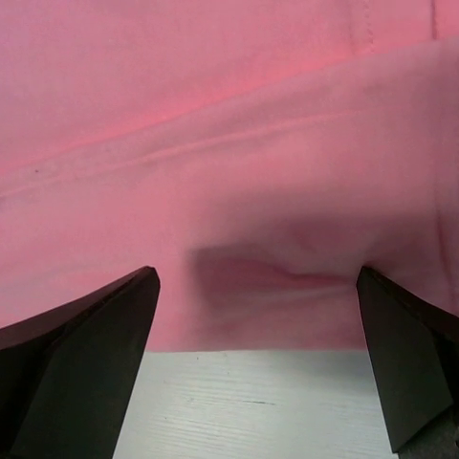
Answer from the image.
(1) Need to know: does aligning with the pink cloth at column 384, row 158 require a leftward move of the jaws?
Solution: no
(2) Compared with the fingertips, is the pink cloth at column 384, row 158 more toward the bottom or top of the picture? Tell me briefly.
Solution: The pink cloth at column 384, row 158 is nearer the top of the picture than the fingertips.
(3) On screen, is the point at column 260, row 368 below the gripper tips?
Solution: Yes.
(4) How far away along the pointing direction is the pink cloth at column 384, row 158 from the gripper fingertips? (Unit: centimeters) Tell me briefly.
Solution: About 2.1 cm along the axis.
